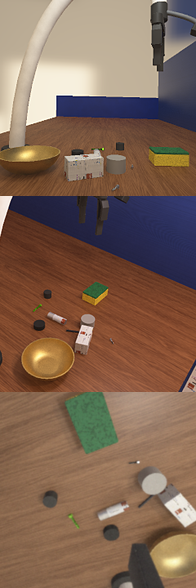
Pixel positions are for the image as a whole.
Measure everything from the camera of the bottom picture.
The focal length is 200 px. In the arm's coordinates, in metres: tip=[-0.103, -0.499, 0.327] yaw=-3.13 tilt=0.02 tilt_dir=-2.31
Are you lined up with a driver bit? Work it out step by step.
Driver bit: pixel (145, 501)
Going straight down, the gripper lands at: (71, 436)
Offset right in the image ≈ 0.165 m
Offset up in the image ≈ -0.140 m
Image right, in the arm's axes = (cos(yaw), sin(yaw)) = (cos(-3.13), sin(-3.13)) = (-1.000, -0.012)
Image up, in the arm's axes = (-sin(yaw), cos(yaw)) = (0.012, -1.000)
Move = offset right · image right + offset up · image up = 0.165 · (-1.000, -0.012) + (-0.140) · (0.012, -1.000) = (-0.167, 0.138) m
Target = tip + move = (-0.103, -0.499) + (-0.167, 0.138) = (-0.270, -0.361) m
Length of the move = √((-0.167)² + 0.138²) = 0.217 m
Lined up (within 0.02 m)? 0.217 ≥ 0.02, so no
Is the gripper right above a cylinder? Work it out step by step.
Cylinder: pixel (151, 480)
Going straight down, the gripper lands at: (71, 436)
Offset right in the image ≈ 0.157 m
Offset up in the image ≈ -0.074 m
Image right, in the arm's axes = (cos(yaw), sin(yaw)) = (cos(-3.13), sin(-3.13)) = (-1.000, -0.012)
Image up, in the arm's axes = (-sin(yaw), cos(yaw)) = (0.012, -1.000)
Move = offset right · image right + offset up · image up = 0.157 · (-1.000, -0.012) + (-0.074) · (0.012, -1.000) = (-0.158, 0.072) m
Target = tip + move = (-0.103, -0.499) + (-0.158, 0.072) = (-0.261, -0.427) m
Length of the move = √((-0.158)² + 0.072²) = 0.174 m
Lined up (within 0.02 m)? 0.174 ≥ 0.02, so no
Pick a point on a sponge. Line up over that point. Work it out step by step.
Sponge: pixel (92, 419)
Going straight down, the gripper lands at: (71, 436)
Offset right in the image ≈ 0.035 m
Offset up in the image ≈ 0.040 m
Image right, in the arm's axes = (cos(yaw), sin(yaw)) = (cos(-3.13), sin(-3.13)) = (-1.000, -0.012)
Image up, in the arm's axes = (-sin(yaw), cos(yaw)) = (0.012, -1.000)
Move = offset right · image right + offset up · image up = 0.035 · (-1.000, -0.012) + 0.040 · (0.012, -1.000) = (-0.035, -0.040) m
Target = tip + move = (-0.103, -0.499) + (-0.035, -0.040) = (-0.138, -0.539) m
Length of the move = √((-0.035)² + (-0.040)²) = 0.053 m
Lined up before the move (within 0.02 m)? 0.053 ≥ 0.02, so no
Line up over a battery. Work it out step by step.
Battery: pixel (113, 510)
Going straight down, the gripper lands at: (71, 436)
Offset right in the image ≈ 0.092 m
Offset up in the image ≈ -0.156 m
Image right, in the arm's axes = (cos(yaw), sin(yaw)) = (cos(-3.13), sin(-3.13)) = (-1.000, -0.012)
Image up, in the arm's axes = (-sin(yaw), cos(yaw)) = (0.012, -1.000)
Move = offset right · image right + offset up · image up = 0.092 · (-1.000, -0.012) + (-0.156) · (0.012, -1.000) = (-0.094, 0.155) m
Target = tip + move = (-0.103, -0.499) + (-0.094, 0.155) = (-0.197, -0.344) m
Length of the move = √((-0.094)² + 0.155²) = 0.181 m
Lined up before the move (within 0.02 m)? 0.181 ≥ 0.02, so no
